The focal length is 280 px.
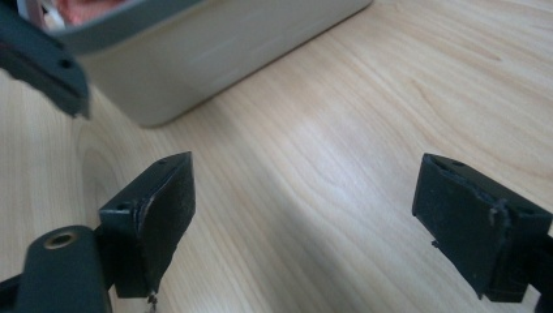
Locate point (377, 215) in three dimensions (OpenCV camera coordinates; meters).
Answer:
(0.055, 0.033, 0.154)

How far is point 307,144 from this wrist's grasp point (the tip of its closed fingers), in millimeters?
77

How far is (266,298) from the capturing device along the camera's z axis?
141mm

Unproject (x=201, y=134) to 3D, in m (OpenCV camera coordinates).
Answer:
(-0.054, -0.015, 0.208)

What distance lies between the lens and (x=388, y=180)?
0.16 metres

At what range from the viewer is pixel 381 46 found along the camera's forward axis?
0.23 metres

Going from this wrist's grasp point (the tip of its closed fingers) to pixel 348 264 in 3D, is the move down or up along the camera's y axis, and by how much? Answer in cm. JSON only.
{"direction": "down", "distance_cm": 4.8}

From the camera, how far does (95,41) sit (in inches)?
5.89

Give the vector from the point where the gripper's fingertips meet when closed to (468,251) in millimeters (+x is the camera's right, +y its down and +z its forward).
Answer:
(42, 18, -39)

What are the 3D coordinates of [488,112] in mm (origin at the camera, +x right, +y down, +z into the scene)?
(134, -27, 178)

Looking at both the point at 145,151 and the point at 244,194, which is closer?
the point at 244,194

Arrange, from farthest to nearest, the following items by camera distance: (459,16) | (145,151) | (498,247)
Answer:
(459,16) → (145,151) → (498,247)

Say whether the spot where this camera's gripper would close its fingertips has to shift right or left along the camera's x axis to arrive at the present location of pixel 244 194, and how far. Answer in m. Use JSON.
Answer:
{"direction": "left", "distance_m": 0.028}

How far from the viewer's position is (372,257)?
0.14 meters

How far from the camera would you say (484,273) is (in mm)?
69

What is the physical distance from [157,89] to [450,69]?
0.21 m

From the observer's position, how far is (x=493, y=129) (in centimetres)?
17.0

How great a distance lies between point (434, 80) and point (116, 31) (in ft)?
0.67

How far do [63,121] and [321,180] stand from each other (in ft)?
0.74

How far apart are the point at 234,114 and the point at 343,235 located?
118 millimetres

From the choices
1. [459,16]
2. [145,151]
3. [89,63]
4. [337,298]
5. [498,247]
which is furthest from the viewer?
[459,16]

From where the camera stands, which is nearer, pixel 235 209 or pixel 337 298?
pixel 337 298

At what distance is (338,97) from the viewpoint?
0.20m

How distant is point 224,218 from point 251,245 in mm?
24

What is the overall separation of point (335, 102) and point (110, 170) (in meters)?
0.17

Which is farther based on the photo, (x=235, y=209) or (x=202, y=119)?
(x=202, y=119)

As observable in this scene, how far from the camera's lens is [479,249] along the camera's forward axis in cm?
7.0
